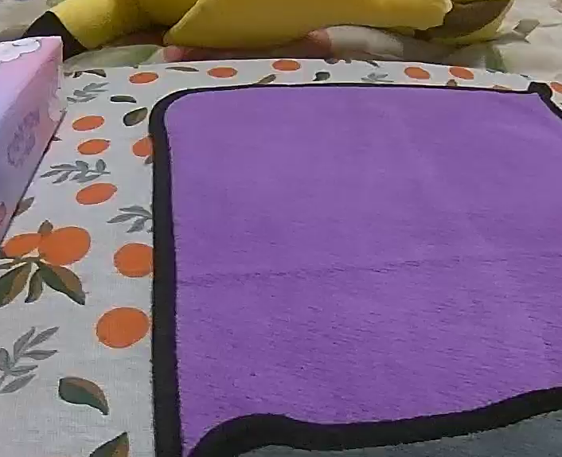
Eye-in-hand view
Input: Distance of the spot at <353, 399> from the lens? Use centimetres.
Output: 19.0 cm
Input: depth from camera for the spot at <405, 283>
Use centimetres.
Output: 23.9 cm
Input: whether the spot at <160, 199> is farther from the viewer than the spot at <317, 45>
Output: no
Input: Taking depth into account, what's the distance between the spot at <117, 130> and the spot at <405, 283>? Use centimetres.
Output: 20.0 cm
Input: If you measured straight from the spot at <353, 399> to the spot at <504, 387> with a ruler, what would you get? Use centimetres.
Output: 5.7 cm
Input: If I'm looking through this camera, how far away is the spot at <117, 130>? Use centimetres.
Output: 34.6 cm
Input: How far is the spot at <132, 182> from where the picture was taken? Use centimetres.
Output: 29.6 cm
Input: What's the 3D distance the spot at <132, 182> to the spot at <160, 199>? Use centimetres.
Output: 2.6 cm
